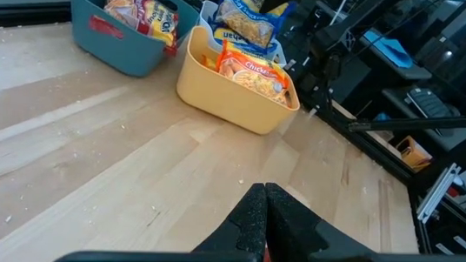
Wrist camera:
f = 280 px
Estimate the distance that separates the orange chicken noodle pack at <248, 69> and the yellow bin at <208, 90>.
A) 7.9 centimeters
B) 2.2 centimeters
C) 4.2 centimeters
A
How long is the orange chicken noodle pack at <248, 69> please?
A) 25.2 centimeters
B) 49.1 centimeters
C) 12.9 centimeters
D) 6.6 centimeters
C
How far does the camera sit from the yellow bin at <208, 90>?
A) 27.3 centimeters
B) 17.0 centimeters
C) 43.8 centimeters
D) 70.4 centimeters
C
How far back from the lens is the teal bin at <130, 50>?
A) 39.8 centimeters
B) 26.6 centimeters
A
